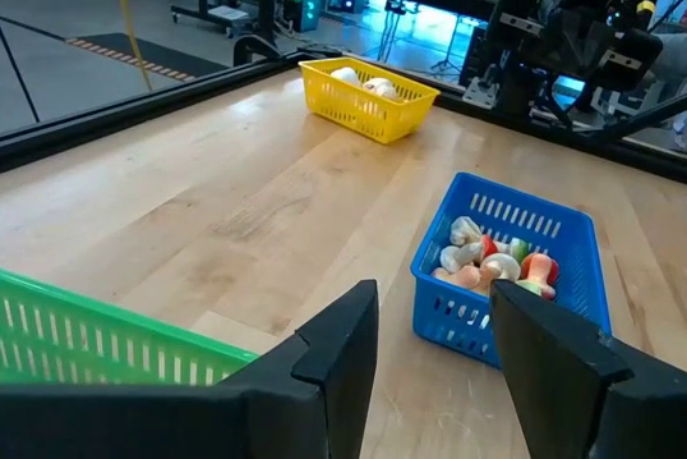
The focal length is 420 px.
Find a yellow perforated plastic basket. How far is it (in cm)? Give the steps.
Location: (381, 118)
Edges: (303, 74), (421, 121)
Size in pixels = √((421 − 303)² + (121 − 74)²) = 127 px
Physical size ≈ 16.0 cm
Distance = focal length × physical size / size in pixels = 420 × 16.0 / 127 = 52.9 cm
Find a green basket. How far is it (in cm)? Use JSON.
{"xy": [63, 338], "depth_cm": 17.3}
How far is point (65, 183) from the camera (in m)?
0.313
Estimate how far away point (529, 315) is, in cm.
8.3
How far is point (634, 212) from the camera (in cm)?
50.2
